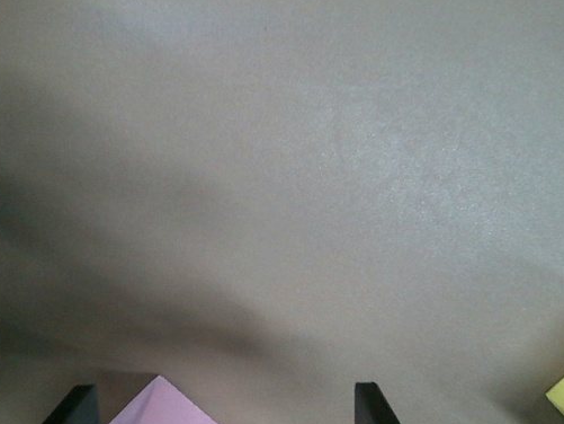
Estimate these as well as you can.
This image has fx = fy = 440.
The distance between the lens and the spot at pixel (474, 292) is 8.0 inches.
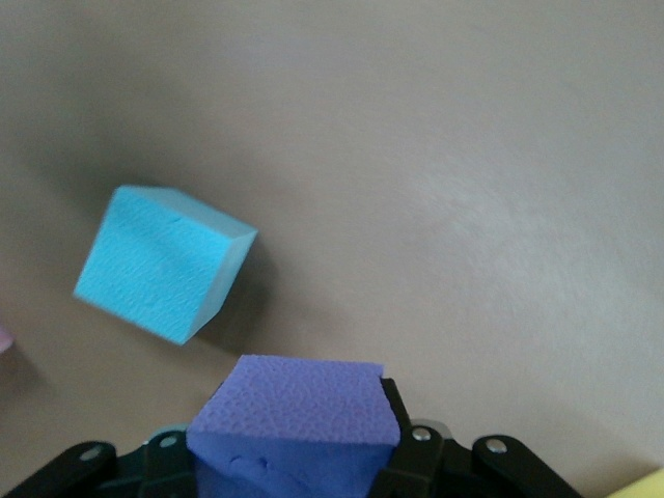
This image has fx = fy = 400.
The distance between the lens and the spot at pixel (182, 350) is 10.2 inches.
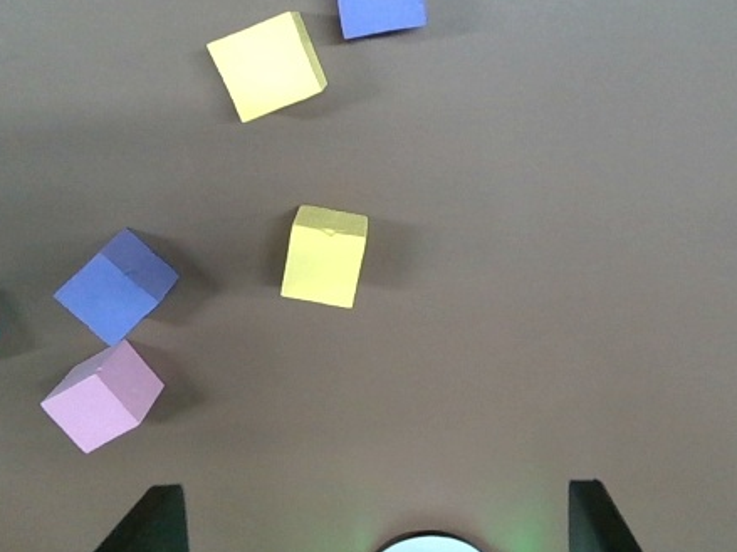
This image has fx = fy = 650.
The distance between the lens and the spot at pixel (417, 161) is 21.5 inches.
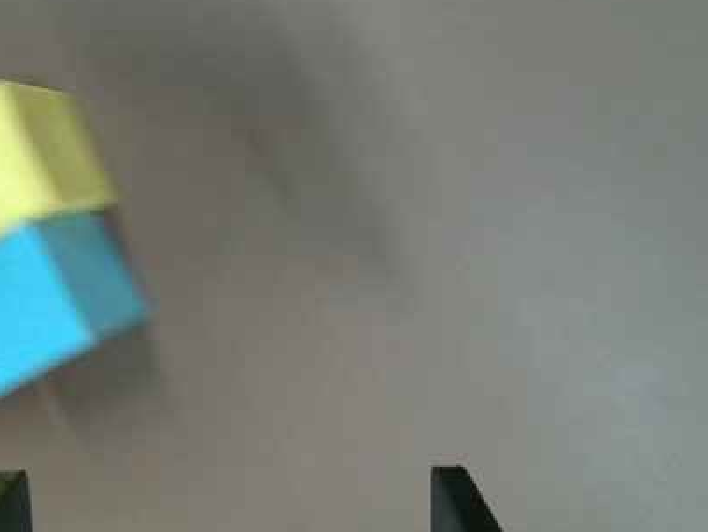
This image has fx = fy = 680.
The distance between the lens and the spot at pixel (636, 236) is 12.4 inches.
